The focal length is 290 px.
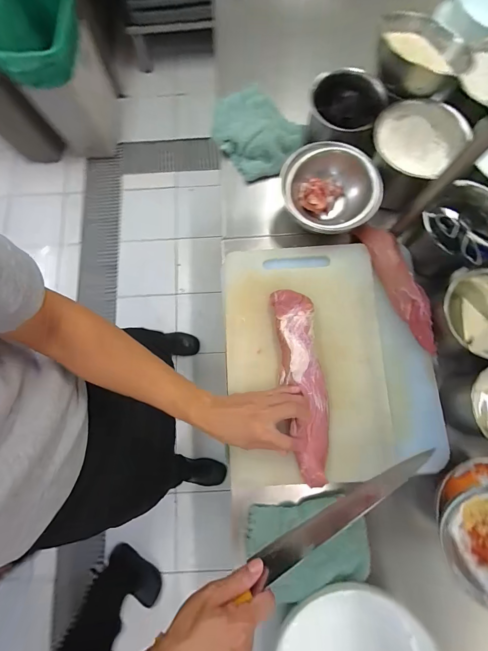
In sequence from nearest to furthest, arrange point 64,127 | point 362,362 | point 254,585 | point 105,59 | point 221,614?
point 221,614, point 254,585, point 362,362, point 64,127, point 105,59

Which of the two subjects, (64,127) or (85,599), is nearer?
(85,599)

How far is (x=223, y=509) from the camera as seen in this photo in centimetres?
133.5

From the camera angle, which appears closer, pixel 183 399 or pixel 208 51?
pixel 183 399

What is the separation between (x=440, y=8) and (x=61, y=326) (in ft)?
3.45

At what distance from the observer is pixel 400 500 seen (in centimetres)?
51.8

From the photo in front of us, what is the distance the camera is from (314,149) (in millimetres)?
524

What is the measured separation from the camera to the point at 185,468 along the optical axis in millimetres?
1235

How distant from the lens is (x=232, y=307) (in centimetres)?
50.6

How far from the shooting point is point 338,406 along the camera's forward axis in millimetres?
483

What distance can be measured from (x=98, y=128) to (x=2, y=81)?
40.8cm

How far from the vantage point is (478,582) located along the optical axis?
1.252 ft

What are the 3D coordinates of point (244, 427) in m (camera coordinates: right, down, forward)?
(0.001, 0.142, 0.400)

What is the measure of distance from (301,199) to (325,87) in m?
0.23

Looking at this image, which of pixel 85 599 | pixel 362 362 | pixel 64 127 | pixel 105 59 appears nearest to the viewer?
pixel 362 362

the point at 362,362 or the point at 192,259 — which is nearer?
the point at 362,362

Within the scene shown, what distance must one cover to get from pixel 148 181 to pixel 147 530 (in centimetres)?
183.5

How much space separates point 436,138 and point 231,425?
615mm

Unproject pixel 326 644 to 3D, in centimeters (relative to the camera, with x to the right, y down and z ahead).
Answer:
(11.6, 44.7, 40.1)

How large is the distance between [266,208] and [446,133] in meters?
1.22

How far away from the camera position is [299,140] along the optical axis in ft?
1.84

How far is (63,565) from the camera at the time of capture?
3.948 ft

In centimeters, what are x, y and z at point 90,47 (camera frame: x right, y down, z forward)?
(-71.5, -129.1, 133.1)
